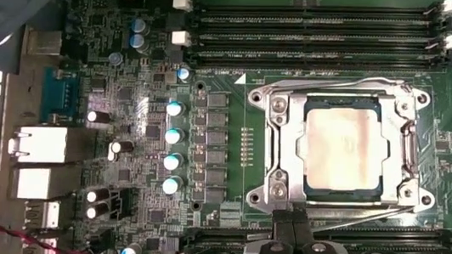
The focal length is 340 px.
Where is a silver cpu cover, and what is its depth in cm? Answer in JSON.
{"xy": [341, 136], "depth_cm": 18.1}
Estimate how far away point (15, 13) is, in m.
0.138
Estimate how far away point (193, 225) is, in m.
0.183
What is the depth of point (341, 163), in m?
0.179
